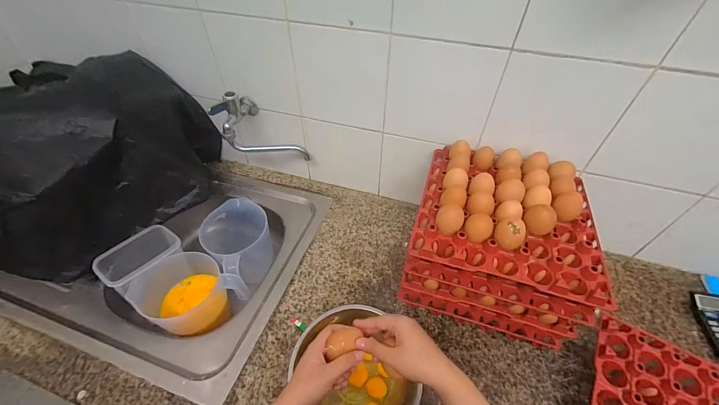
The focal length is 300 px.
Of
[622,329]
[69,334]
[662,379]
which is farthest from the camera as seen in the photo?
[69,334]

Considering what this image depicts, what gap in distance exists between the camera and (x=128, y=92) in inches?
24.45

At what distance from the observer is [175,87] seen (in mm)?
735

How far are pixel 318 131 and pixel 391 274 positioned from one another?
0.382 m

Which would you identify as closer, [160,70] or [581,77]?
[581,77]

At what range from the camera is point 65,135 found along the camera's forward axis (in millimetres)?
559

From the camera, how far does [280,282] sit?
650 millimetres

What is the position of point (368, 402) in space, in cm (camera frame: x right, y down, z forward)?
(1.4, 31.9, 48.2)

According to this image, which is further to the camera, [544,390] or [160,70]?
[160,70]

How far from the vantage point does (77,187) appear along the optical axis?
22.10 inches

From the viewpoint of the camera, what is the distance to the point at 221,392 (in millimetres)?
504

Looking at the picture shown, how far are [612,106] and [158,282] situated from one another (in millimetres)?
923

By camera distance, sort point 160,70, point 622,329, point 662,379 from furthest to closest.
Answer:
point 160,70
point 622,329
point 662,379

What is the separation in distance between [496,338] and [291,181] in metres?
0.626

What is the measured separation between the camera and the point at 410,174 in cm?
78.1

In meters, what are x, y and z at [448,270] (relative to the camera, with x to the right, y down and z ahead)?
(0.149, 0.113, 0.507)

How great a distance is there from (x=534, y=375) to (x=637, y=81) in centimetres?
50.7

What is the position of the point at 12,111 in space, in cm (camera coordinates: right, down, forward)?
(-74.3, -19.3, 64.6)

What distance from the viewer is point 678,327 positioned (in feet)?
1.912

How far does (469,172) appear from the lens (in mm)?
602

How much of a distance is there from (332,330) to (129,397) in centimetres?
37.1

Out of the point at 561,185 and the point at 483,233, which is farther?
the point at 561,185

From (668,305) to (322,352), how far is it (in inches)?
27.87
